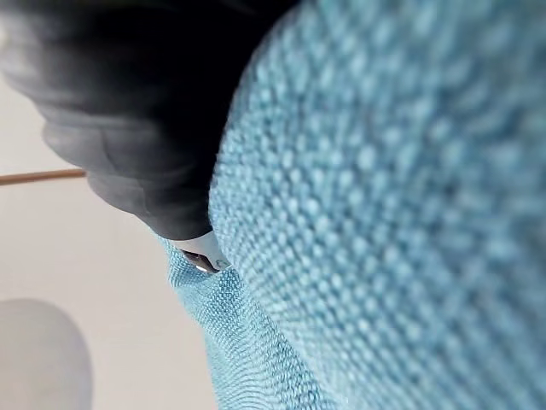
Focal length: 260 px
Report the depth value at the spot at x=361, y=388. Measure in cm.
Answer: about 5.0 centimeters
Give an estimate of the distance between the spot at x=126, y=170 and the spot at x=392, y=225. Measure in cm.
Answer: about 6.5 centimeters
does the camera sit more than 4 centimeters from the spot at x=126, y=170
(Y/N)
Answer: Y
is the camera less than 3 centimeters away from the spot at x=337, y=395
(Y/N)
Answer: N
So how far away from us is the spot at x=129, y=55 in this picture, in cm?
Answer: about 4.0 centimeters
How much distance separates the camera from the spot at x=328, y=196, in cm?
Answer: about 4.1 centimeters
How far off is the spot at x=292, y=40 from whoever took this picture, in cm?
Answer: about 3.9 centimeters
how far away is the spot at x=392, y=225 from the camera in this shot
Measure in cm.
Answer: about 3.5 centimeters
